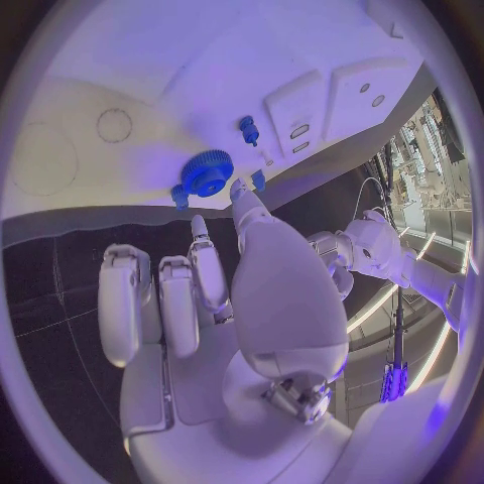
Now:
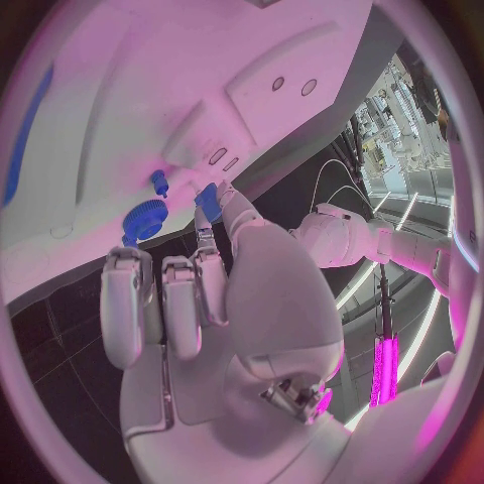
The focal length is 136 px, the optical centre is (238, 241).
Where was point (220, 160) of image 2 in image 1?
[298, 138]
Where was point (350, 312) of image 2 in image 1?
[354, 341]
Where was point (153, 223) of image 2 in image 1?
[220, 176]
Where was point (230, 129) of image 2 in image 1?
[319, 110]
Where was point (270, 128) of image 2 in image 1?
[341, 125]
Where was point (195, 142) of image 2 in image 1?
[297, 104]
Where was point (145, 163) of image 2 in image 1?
[248, 98]
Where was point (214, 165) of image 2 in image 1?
[291, 140]
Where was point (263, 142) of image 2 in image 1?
[331, 136]
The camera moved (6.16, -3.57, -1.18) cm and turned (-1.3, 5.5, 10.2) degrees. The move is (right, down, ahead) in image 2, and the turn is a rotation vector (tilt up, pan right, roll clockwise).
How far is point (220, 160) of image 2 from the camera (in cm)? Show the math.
Same point in image 1: (298, 138)
Lens distortion: too large to triangulate
Depth by eye ≈ 15.1 cm
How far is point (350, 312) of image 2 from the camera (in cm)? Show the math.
Same point in image 1: (354, 341)
Lens distortion: too large to triangulate
Depth by eye ≈ 244.6 cm
